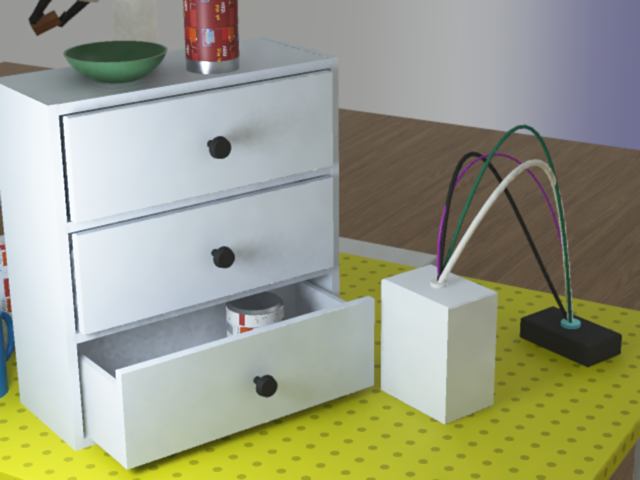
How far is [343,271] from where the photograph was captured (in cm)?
216.7

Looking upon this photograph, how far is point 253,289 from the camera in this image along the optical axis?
171.8cm

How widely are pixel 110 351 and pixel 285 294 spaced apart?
26.7 cm

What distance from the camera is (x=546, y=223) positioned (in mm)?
5152

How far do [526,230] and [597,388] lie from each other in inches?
9.84

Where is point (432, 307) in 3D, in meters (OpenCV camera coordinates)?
(0.137, 0.082, 1.644)

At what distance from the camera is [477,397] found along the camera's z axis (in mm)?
1701

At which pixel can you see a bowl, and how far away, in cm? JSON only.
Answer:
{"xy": [115, 54], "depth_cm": 163.9}

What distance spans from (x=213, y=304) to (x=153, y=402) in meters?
0.183

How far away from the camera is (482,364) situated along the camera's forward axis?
168.9 centimetres

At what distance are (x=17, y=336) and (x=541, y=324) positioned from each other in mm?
716

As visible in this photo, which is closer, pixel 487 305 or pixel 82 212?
pixel 82 212

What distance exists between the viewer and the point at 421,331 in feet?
5.485

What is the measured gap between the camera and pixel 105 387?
156.0 centimetres

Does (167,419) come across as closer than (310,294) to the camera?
Yes

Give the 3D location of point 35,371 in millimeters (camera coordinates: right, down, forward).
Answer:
(-355, 164, 1678)

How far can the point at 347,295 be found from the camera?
6.800ft
